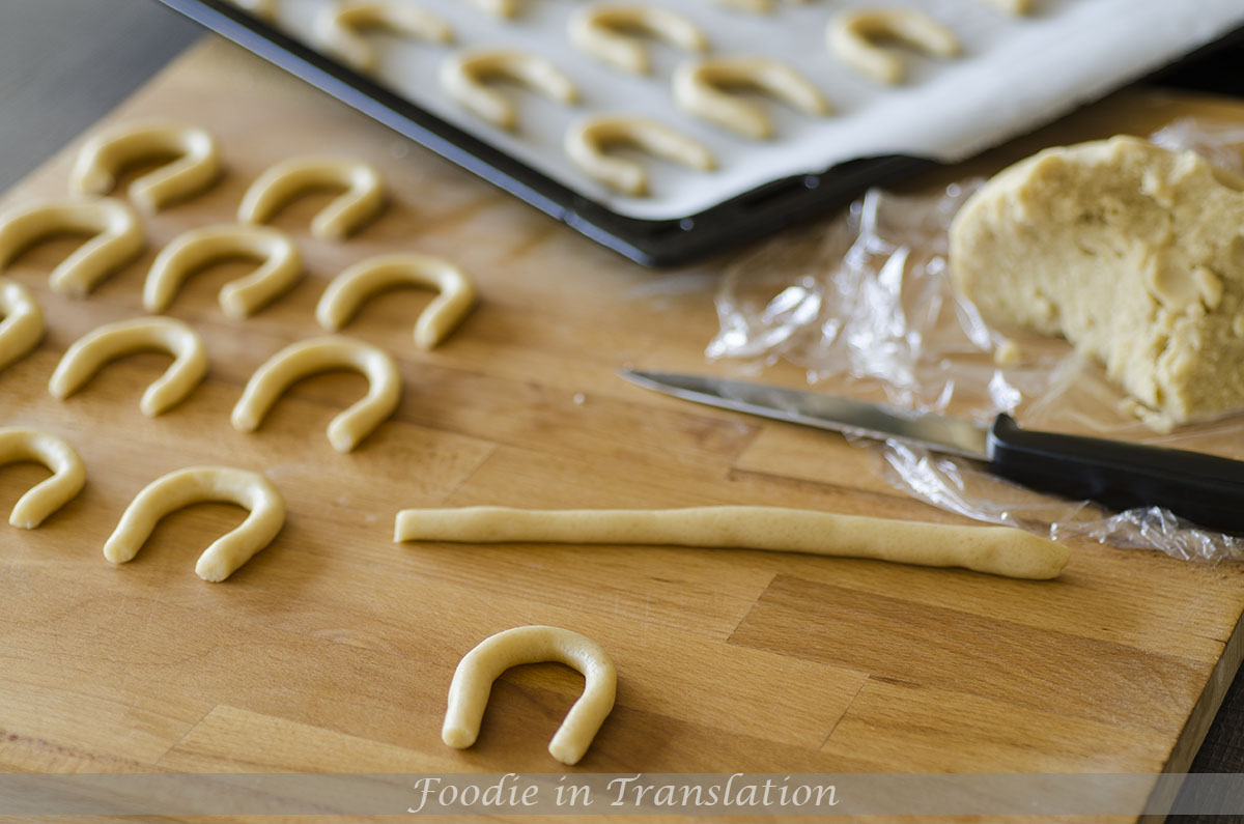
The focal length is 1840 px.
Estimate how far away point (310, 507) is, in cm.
53.4
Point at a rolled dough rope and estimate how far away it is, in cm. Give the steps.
Pixel: (753, 532)
Opposite edges: (399, 516), (1066, 551)
Size in pixels = sqrt((1066 - 399)^2 + (551 - 516)^2) = 668 px
Real size ≈ 18.5 cm
Distance = focal length * real size / size in pixels = 1840 * 18.5 / 668 = 51.0 cm
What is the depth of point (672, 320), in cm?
60.4
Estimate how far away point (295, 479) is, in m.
0.545
